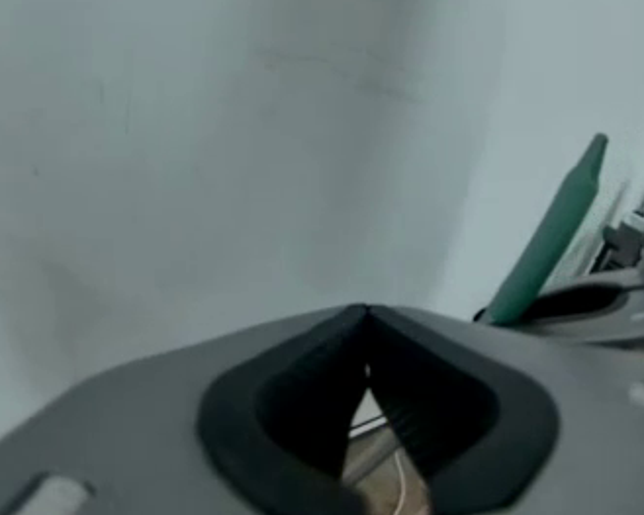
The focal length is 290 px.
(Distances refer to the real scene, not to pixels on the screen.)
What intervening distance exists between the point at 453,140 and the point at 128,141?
15.60 inches

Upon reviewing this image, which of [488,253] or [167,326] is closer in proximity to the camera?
[167,326]

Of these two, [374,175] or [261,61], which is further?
[374,175]

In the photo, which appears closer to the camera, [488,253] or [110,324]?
[110,324]

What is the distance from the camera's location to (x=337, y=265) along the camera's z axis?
42.1 cm

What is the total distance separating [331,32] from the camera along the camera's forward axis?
0.728 feet

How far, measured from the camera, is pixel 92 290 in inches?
11.80

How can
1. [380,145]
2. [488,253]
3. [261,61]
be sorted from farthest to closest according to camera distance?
[488,253] > [380,145] > [261,61]

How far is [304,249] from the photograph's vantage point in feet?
1.241

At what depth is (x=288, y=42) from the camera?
0.707 feet

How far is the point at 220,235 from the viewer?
31.9 centimetres

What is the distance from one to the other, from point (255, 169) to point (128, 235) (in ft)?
0.480

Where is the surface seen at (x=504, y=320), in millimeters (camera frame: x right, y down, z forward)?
(106, 43, 163)

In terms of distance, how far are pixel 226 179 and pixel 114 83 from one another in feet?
0.438

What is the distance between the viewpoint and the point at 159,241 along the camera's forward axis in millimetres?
295

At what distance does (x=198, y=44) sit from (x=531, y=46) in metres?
0.491

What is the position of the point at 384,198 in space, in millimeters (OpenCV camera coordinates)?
(83, -76, 382)

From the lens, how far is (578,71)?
40.9 centimetres

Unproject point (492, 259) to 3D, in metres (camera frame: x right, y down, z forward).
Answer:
(0.399, 0.023, 0.646)

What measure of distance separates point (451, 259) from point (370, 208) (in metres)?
0.258

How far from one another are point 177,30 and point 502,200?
1.961 ft

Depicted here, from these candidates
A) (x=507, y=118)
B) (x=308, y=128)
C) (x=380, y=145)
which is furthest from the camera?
(x=507, y=118)

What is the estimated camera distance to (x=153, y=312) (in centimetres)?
34.8
